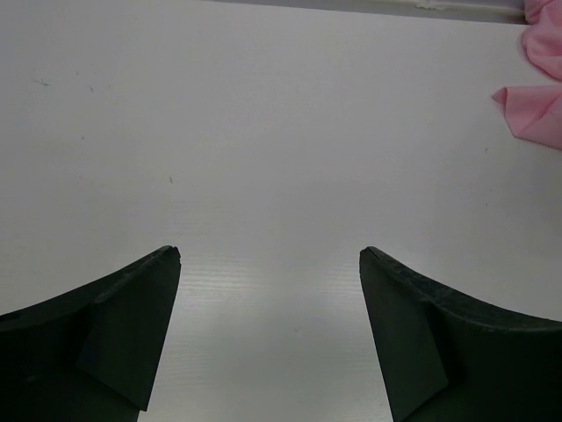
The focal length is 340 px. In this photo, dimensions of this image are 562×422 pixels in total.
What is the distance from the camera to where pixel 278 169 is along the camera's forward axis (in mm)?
374

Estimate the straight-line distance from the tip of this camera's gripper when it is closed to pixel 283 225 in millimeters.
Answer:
208

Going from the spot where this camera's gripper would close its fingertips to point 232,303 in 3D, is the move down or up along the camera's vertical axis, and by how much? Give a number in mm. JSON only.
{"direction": "down", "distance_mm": 68}

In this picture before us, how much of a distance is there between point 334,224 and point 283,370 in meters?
0.152

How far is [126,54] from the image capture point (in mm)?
398

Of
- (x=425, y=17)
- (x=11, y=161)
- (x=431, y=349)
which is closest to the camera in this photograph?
(x=431, y=349)

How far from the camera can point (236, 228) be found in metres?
0.353

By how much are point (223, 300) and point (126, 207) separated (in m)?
0.136

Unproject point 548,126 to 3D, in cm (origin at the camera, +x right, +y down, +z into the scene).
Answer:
(31.3, -10.6, 40.1)

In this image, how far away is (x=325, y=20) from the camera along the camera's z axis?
1.432 feet

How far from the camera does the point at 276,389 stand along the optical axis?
31.5cm

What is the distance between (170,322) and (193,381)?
0.187 feet

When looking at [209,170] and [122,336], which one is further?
[209,170]

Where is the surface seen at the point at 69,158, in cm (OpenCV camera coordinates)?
(-22.4, -6.0, 35.7)

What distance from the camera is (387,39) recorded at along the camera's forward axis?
0.437 m

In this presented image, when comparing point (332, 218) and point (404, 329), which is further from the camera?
point (332, 218)

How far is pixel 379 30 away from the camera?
43.9 centimetres

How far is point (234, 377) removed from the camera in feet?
1.033

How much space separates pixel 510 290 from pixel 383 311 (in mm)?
321

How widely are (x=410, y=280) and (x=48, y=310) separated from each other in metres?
0.095

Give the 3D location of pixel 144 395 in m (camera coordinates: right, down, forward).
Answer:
(-0.046, 0.060, 0.113)

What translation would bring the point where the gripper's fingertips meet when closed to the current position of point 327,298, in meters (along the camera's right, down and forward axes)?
(0.050, 0.066, 0.192)

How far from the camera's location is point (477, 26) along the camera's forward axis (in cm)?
45.5

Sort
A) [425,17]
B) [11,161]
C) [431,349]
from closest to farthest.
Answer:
[431,349], [11,161], [425,17]

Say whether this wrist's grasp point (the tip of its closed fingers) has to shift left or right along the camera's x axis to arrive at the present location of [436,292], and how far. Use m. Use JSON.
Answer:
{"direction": "right", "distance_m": 0.047}

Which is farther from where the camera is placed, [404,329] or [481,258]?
[481,258]

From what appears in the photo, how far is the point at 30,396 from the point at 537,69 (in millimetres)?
581
